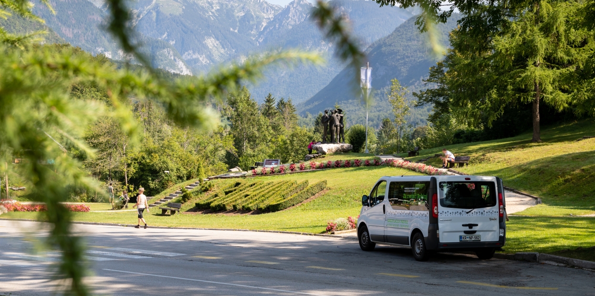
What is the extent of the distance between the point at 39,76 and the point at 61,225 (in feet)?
0.78

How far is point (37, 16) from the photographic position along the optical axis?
2.00 metres

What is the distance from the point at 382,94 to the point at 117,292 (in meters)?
9.99

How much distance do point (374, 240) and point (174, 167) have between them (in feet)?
131

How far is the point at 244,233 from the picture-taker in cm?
2195

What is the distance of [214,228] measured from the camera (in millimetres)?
24527

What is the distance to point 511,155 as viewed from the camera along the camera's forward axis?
3615 centimetres

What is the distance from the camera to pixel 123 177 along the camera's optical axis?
194 feet

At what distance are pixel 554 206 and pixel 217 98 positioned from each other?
86.7 ft

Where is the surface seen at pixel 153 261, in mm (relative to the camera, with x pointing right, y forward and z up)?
(-3746, 14551, -2941)

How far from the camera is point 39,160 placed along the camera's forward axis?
29.7 inches

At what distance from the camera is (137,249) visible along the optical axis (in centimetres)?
1696

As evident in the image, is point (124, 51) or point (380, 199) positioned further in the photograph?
point (380, 199)

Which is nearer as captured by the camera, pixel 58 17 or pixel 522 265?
pixel 58 17

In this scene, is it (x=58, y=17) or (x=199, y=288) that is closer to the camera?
(x=58, y=17)

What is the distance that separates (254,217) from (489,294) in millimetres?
19369

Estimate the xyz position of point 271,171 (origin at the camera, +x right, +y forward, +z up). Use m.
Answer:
(-1.98, 42.01, -1.73)

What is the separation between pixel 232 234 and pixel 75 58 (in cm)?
2130

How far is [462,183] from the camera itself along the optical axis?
14171 millimetres

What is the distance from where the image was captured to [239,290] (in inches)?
416

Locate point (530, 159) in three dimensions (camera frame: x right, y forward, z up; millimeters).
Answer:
(14052, 34260, -671)

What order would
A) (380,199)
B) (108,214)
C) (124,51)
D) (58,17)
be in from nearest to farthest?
(124,51), (58,17), (380,199), (108,214)

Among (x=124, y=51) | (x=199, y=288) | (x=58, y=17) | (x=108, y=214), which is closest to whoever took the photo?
(x=124, y=51)
